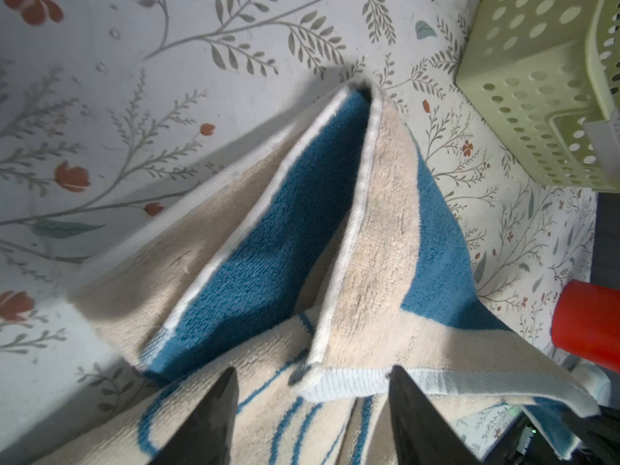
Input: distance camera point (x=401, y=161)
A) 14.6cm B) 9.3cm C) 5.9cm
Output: A)
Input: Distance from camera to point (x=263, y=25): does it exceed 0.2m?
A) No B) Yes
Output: A)
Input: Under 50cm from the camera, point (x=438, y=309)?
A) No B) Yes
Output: B)
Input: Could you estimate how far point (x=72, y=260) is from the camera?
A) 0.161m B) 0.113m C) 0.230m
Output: B)
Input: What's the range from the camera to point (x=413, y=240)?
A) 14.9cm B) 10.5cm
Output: A)
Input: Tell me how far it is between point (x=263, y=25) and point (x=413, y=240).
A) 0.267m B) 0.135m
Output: B)
